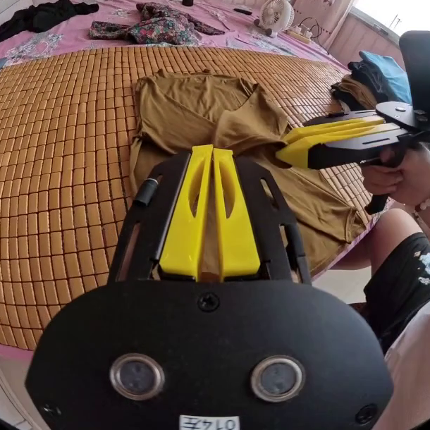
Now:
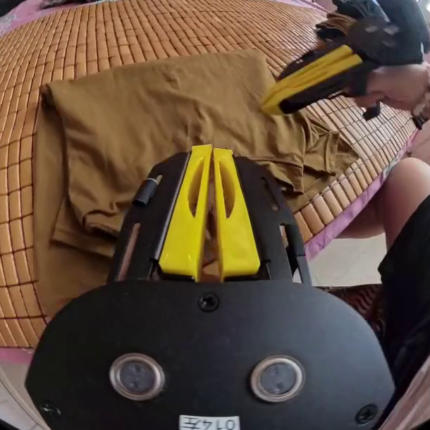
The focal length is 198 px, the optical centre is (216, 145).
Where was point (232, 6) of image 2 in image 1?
[263, 66]
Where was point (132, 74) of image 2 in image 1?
[198, 135]
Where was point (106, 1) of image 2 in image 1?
[155, 45]
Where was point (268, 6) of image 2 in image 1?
[292, 64]
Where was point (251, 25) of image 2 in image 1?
[280, 88]
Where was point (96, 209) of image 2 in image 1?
hidden
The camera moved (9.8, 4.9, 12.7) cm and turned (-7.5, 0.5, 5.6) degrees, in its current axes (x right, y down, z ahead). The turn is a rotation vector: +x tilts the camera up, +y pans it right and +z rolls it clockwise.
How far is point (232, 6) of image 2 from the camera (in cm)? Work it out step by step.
Same point in image 1: (263, 66)
Lens distortion: too large to triangulate
Estimated depth: about 62.7 cm
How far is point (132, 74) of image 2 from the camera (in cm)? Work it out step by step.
Same point in image 1: (198, 135)
Lens distortion: too large to triangulate
Estimated depth: about 32.5 cm
